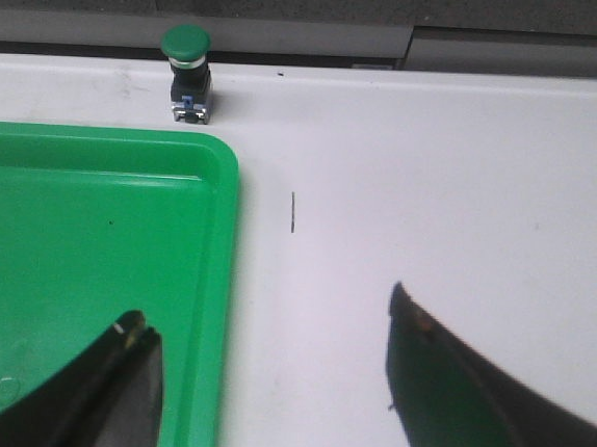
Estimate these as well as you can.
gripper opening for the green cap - 1.4 in.
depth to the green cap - 15.3 in.
